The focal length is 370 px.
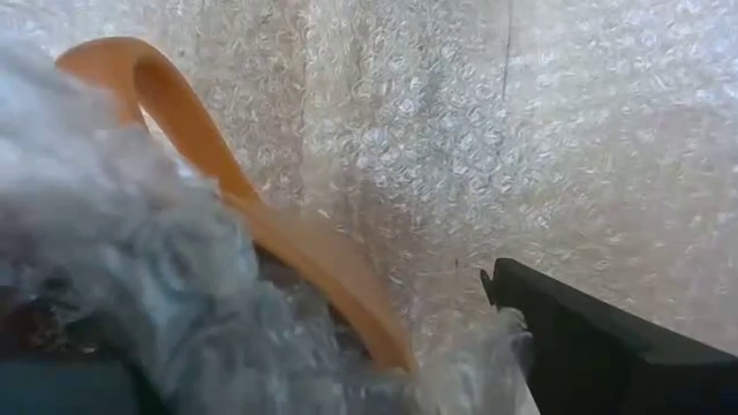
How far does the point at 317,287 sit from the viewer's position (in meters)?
0.088

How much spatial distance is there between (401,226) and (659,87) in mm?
116

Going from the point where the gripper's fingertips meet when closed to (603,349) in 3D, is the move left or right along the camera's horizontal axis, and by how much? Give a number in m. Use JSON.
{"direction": "right", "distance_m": 0.029}

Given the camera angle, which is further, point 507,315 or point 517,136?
point 517,136

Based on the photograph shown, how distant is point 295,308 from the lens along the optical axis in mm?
81

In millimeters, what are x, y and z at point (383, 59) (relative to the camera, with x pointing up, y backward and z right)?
(59, -148, 6)

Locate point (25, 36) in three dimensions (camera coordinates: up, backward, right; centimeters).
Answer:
(6.9, -14.9, -13.7)

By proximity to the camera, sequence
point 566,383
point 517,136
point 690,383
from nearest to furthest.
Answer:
point 690,383, point 566,383, point 517,136

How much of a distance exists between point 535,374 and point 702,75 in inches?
5.75

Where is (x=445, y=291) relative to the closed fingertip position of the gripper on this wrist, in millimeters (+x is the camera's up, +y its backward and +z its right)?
(-14, -38, 20)

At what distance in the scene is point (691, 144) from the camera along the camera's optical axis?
14.7 centimetres

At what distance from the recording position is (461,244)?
0.148 m

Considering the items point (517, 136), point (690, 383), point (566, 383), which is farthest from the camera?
point (517, 136)

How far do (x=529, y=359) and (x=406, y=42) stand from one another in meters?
0.120

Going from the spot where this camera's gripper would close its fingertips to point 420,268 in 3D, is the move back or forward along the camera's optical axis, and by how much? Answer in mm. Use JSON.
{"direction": "forward", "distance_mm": 38}

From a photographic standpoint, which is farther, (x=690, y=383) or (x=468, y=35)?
(x=468, y=35)

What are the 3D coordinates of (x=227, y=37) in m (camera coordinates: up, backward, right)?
(0.069, -0.149, -0.056)

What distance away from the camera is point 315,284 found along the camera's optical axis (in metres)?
0.088

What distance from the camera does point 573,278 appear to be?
0.148 metres

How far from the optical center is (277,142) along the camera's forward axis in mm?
148

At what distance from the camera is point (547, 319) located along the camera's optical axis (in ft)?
0.257

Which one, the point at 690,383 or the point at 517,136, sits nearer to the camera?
the point at 690,383

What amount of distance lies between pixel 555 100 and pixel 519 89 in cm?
1.5

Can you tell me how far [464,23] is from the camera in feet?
0.485

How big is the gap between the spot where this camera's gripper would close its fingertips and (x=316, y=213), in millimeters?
52

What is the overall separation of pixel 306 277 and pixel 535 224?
0.100 metres

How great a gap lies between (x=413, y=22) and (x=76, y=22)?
0.445 ft
